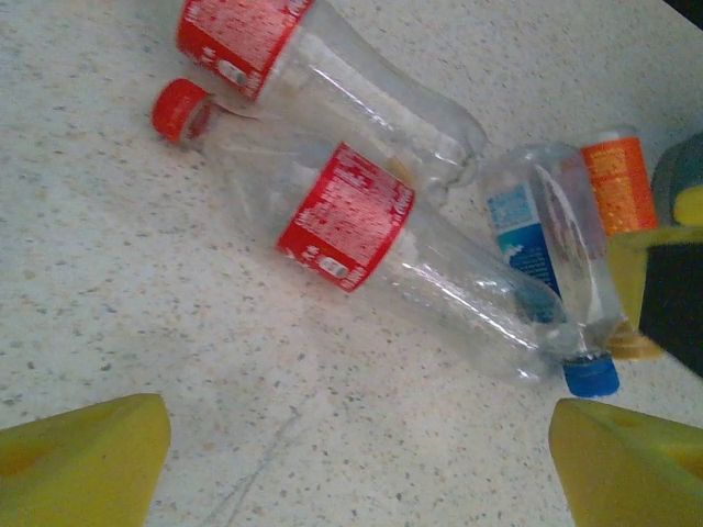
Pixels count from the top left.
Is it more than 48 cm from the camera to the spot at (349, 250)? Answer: nope
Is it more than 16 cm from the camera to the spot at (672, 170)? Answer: yep
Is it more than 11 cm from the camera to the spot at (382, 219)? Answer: yep
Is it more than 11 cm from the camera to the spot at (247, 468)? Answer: yep
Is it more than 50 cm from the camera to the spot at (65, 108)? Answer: nope
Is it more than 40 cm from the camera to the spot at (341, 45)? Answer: nope
